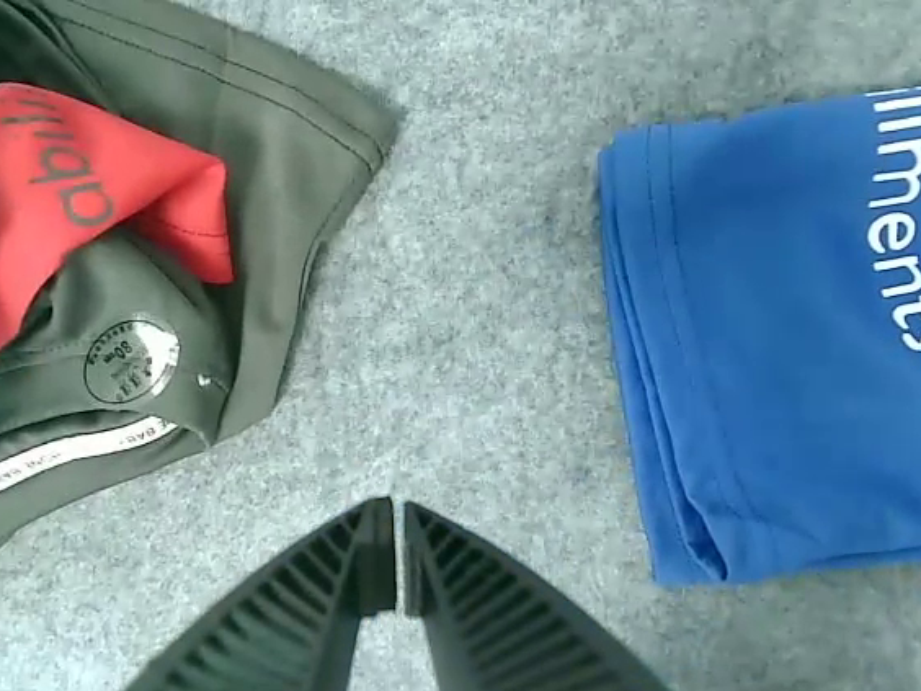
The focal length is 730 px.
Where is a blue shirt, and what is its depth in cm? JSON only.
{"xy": [800, 327], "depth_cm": 22.5}
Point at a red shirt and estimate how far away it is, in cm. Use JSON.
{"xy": [95, 196], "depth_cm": 19.8}
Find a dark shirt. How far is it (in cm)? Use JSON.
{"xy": [244, 182], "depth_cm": 24.4}
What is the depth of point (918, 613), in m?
0.24
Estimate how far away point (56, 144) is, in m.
0.20
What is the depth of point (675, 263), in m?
0.23
